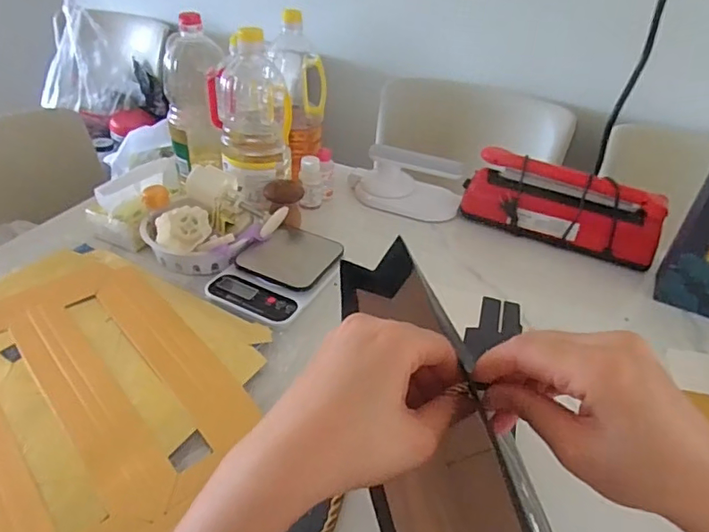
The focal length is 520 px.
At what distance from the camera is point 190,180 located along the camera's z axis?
0.744m

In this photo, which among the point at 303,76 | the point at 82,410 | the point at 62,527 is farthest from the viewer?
the point at 303,76

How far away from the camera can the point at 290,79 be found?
807 mm

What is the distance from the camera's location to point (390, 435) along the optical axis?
0.249 metres

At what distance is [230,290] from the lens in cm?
66.5

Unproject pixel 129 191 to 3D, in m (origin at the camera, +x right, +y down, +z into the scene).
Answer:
(-0.314, -0.104, 0.723)

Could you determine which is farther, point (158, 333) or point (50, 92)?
point (50, 92)

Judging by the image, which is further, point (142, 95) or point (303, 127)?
point (142, 95)

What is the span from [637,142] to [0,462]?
1.101m

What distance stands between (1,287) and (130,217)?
0.577 ft

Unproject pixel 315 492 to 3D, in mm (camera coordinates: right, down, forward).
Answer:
(-18, 104, 238)

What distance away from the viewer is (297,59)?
2.649ft

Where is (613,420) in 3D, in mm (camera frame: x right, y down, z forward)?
(118, 71, 237)

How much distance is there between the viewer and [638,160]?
3.304 feet

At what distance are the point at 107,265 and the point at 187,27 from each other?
0.351 m

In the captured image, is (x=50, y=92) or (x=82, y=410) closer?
(x=82, y=410)

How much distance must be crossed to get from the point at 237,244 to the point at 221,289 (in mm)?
69

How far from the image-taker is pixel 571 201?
0.777 m

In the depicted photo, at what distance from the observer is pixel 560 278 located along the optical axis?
0.843 m

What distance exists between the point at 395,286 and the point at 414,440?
0.515 ft

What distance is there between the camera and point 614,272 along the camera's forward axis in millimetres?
802

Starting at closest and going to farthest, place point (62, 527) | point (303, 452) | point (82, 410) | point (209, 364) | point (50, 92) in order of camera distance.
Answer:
point (303, 452)
point (62, 527)
point (82, 410)
point (209, 364)
point (50, 92)

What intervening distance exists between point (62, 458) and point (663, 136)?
1073 millimetres
